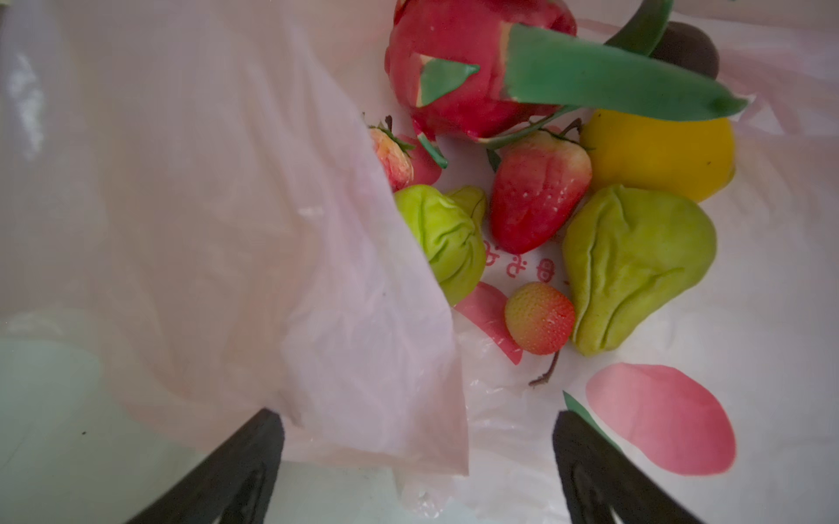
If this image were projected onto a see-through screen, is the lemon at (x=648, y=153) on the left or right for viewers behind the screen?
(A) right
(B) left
(B)

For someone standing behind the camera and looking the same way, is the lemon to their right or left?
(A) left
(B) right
(B)

